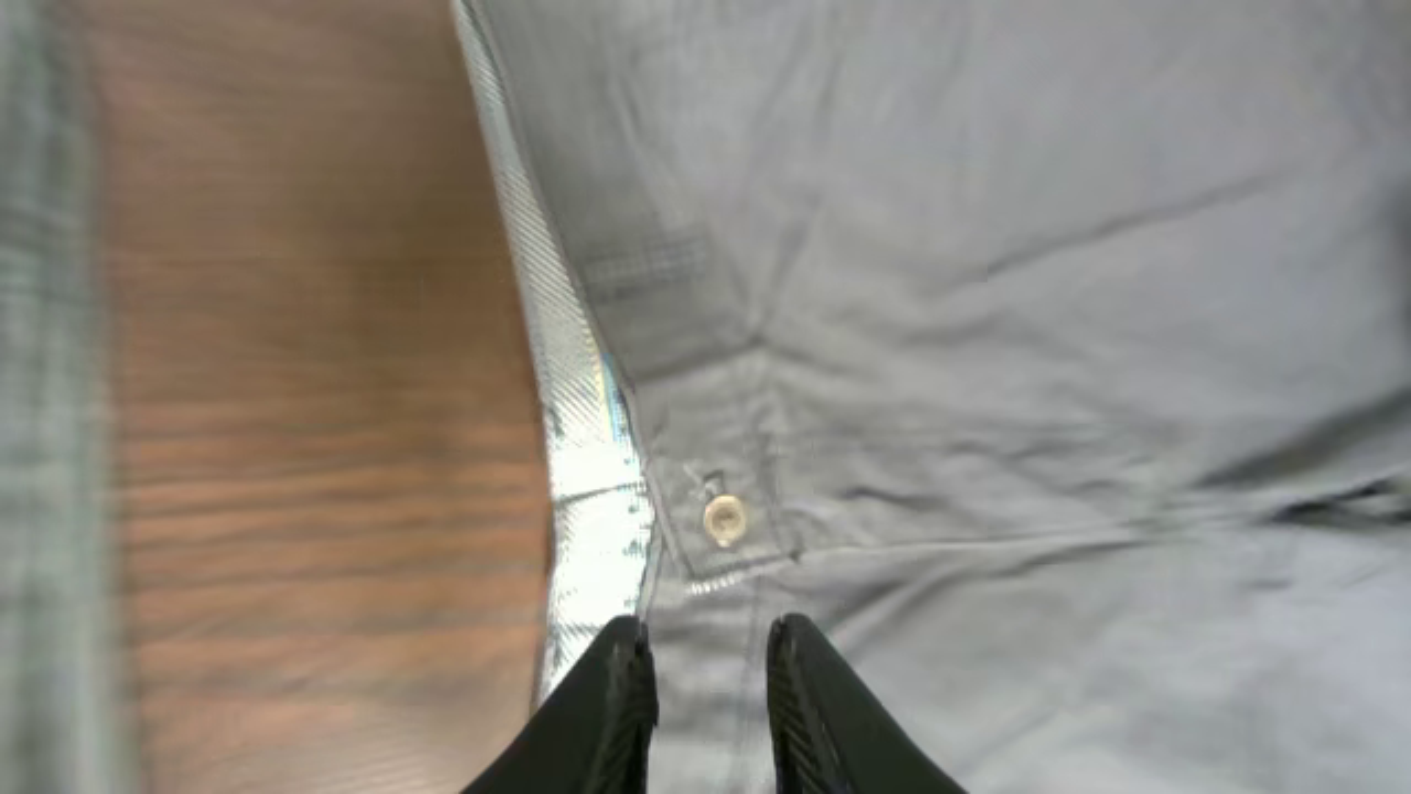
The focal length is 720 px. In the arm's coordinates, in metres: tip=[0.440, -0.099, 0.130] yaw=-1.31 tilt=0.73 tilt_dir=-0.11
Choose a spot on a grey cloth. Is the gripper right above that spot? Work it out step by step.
Grey cloth: at (982, 241)
Going straight down, the gripper lands at: (571, 596)
Error right in the image ≈ 0.162 m
Error up in the image ≈ 0.141 m
Image right, in the arm's axes = (cos(yaw), sin(yaw)) = (cos(-1.31), sin(-1.31)) = (0.258, -0.966)
Image up, in the arm's axes = (-sin(yaw), cos(yaw)) = (0.966, 0.258)
Move = error right · image right + error up · image up = 0.162 · (0.258, -0.966) + 0.141 · (0.966, 0.258) = (0.178, -0.120) m
Goal = tip + move = (0.440, -0.099) + (0.178, -0.120) = (0.618, -0.219) m
Distance to move = √(0.178² + (-0.120)²) = 0.215 m
Lined up (within 0.02 m)? 0.215 ≥ 0.02, so no
